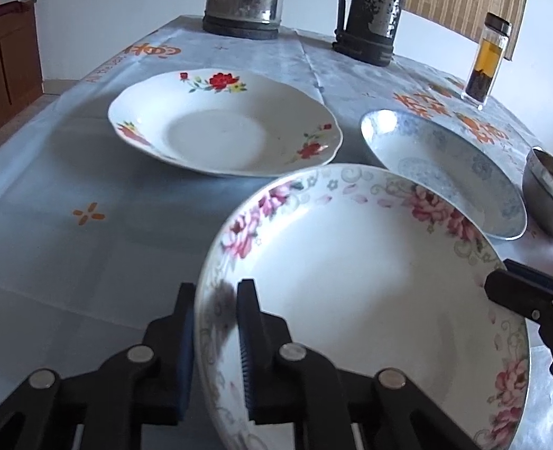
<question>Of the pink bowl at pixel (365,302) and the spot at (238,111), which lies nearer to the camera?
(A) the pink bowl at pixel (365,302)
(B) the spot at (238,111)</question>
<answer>A</answer>
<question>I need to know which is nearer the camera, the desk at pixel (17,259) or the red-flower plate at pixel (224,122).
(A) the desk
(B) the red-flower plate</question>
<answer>A</answer>
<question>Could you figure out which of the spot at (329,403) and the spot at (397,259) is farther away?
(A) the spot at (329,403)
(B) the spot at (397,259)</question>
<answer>B</answer>
